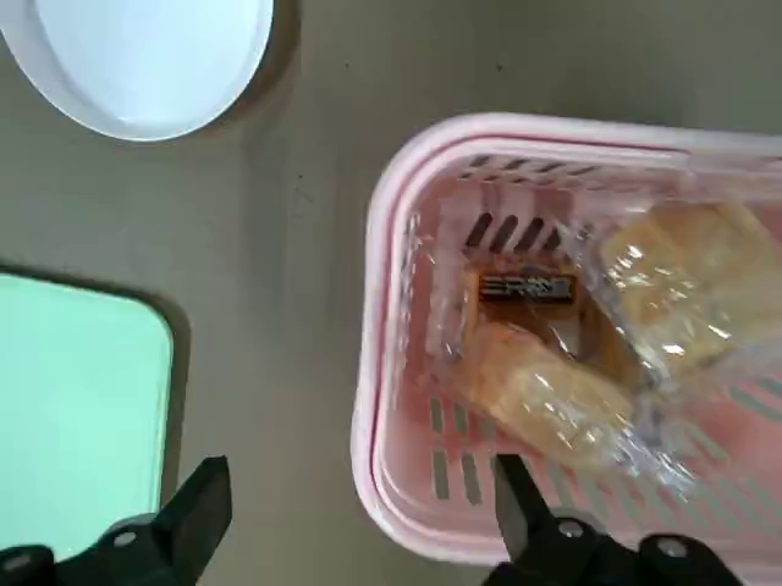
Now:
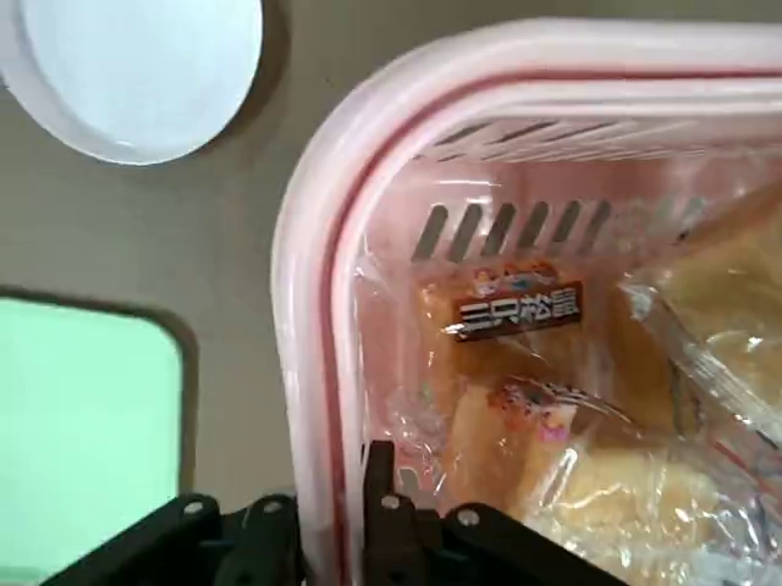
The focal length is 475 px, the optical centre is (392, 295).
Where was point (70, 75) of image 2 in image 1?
[76, 47]
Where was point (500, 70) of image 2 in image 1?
moved
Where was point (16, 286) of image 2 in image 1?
[11, 261]
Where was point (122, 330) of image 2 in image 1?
[117, 310]
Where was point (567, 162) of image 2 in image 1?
hidden
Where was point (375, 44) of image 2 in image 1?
[388, 28]
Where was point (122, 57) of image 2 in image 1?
[130, 31]
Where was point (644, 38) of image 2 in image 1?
moved
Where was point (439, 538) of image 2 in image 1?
on the gripper
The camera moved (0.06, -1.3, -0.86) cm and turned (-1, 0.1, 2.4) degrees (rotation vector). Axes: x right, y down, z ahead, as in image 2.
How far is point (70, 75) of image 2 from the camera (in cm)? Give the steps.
Same point in image 1: (76, 47)
Lens distortion: small
With the camera's turn undone = (76, 47) rotated by (1, -0.1, -2.4) degrees = (62, 50)
Shift in y = 50 - 75 = -25 px
Pixels from centre = 50 - 295 = -245 px
Depth = (focal length × move down - pixels from centre × move ahead) / shift = (475 × (-1.3) - (-245) × (-0.86)) / (-25) = (-617.5 - 210.7) / (-25) = -828.2 / (-25) = 33.1 cm
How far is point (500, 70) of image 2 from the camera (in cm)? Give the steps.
Same point in image 1: it moved, so can't triangulate
Depth ≈ 7.6 cm
